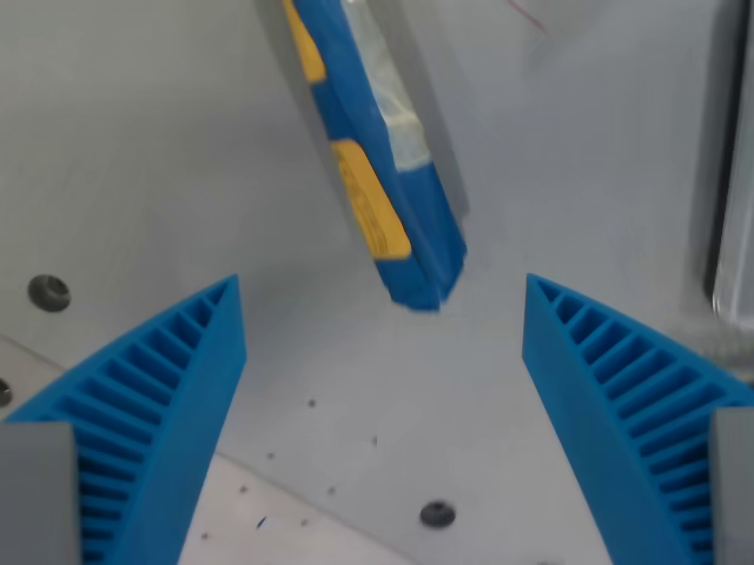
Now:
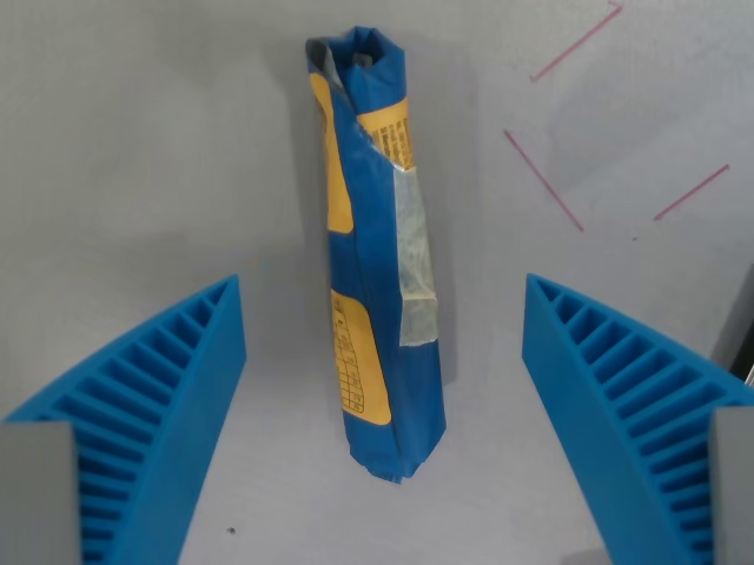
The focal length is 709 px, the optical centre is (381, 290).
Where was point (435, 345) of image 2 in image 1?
[430, 164]
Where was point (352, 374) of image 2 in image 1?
[370, 218]
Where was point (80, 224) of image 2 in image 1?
[106, 147]
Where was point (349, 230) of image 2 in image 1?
[322, 73]
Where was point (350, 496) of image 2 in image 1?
[407, 346]
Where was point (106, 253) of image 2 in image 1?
[135, 168]
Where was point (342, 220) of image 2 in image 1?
[314, 65]
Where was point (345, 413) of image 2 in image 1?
[375, 260]
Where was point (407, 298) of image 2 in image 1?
[390, 123]
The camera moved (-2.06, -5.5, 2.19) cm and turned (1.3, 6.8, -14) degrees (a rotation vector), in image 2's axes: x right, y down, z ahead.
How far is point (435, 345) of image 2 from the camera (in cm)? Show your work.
Same point in image 1: (430, 164)
Lens distortion: small
Without the rotation = (430, 164) rotated by (-1.3, -6.8, 14) degrees = (373, 186)
Disparity in y = 186 - 345 = -159 px
Pixels from centre = 186 - 290 = -104 px
Depth = (focal length * move down - pixels from centre * move ahead) / disparity = (709 * (-5.5) - (-104) * 2.19) / (-159) = (-3899.5 - (-227.76)) / (-159) = -3671.74 / (-159) = 23.1 cm
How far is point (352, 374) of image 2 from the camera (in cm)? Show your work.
Same point in image 1: (370, 218)
Lens distortion: small
Without the rotation = (370, 218) rotated by (-1.3, -6.8, 14) degrees = (302, 223)
Disparity in y = 223 - 374 = -151 px
Pixels from centre = 223 - 290 = -67 px
Depth = (focal length * move down - pixels from centre * move ahead) / disparity = (709 * (-5.5) - (-67) * 2.19) / (-151) = (-3899.5 - (-146.73)) / (-151) = -3752.77 / (-151) = 24.9 cm
